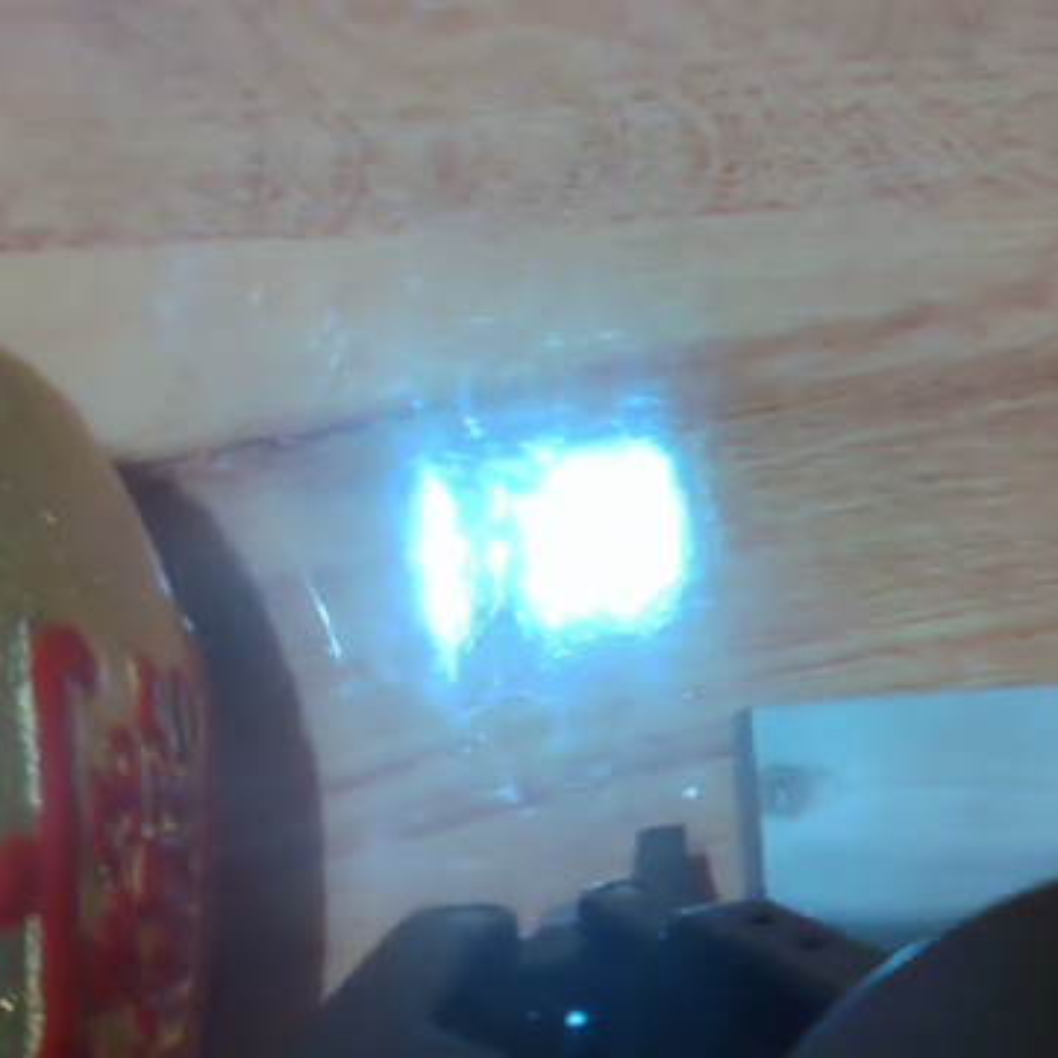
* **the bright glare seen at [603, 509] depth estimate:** 25.2 cm
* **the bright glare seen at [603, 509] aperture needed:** 3.1 cm
